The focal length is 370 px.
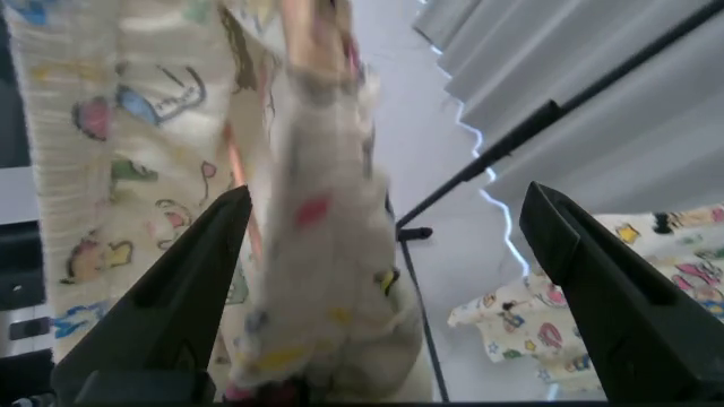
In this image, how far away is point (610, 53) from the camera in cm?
113.8

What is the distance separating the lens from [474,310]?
0.732m

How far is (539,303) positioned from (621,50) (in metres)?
0.944

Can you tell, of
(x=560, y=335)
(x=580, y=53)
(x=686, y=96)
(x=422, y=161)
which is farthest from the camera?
(x=422, y=161)

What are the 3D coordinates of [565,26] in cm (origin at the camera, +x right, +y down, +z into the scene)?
(71.3, -61.6, 124.4)

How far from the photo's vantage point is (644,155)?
109.1 centimetres

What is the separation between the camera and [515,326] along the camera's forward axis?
0.716 m

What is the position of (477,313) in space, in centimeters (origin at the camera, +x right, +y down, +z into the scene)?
(23.7, 21.9, 72.4)

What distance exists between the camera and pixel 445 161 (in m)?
1.575

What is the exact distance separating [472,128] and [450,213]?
47.8 cm

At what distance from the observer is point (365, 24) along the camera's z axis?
1750 mm

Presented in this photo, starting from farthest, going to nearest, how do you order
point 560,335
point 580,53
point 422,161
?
point 422,161 > point 580,53 > point 560,335

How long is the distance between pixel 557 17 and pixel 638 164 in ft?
1.908

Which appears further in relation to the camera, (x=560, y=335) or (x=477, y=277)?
(x=477, y=277)

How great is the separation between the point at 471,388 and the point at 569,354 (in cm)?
62.0

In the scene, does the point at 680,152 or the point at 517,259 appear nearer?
the point at 680,152

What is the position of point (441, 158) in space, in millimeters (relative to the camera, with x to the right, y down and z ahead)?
(355, -196, 1572)

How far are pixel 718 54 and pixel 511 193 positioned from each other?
29.42 inches

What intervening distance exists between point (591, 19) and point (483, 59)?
17.89 inches

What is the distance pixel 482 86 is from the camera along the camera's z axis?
1619 millimetres

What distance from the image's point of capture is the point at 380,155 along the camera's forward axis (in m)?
1.441

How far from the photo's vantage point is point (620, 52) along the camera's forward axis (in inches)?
43.69

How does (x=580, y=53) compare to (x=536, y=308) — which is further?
(x=580, y=53)
